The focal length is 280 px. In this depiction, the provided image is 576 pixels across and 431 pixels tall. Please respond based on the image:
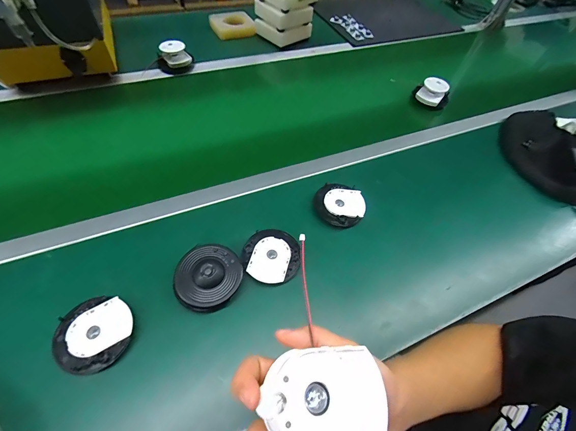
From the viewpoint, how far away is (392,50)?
3.426 feet

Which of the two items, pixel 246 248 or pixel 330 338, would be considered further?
pixel 246 248

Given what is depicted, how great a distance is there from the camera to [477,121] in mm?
751

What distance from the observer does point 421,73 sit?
3.885ft

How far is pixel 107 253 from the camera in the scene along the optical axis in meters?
0.46

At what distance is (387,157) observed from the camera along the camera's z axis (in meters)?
0.67

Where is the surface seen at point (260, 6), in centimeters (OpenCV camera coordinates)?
(-8.0, -61.5, 83.4)

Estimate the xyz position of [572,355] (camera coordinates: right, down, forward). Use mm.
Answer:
(246, 121, 245)

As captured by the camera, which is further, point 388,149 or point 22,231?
point 22,231

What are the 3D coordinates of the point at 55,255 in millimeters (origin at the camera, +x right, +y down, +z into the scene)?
(-363, 62, 442)

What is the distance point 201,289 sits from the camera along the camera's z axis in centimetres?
40.8

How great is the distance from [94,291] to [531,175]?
895 millimetres

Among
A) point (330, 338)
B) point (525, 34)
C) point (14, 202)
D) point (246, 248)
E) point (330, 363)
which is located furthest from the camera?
point (525, 34)

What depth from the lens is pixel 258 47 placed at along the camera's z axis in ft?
2.90

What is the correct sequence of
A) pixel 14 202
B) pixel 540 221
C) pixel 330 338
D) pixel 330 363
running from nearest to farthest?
pixel 330 363 → pixel 330 338 → pixel 540 221 → pixel 14 202

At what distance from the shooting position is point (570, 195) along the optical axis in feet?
2.00

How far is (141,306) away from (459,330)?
44.9cm

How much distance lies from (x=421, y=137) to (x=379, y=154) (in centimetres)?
11.8

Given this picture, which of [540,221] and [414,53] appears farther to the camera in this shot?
[414,53]

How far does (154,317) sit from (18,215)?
2.063 feet

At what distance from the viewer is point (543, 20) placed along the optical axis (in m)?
1.26

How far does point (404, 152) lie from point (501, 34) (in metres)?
1.09

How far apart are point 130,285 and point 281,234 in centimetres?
25.5
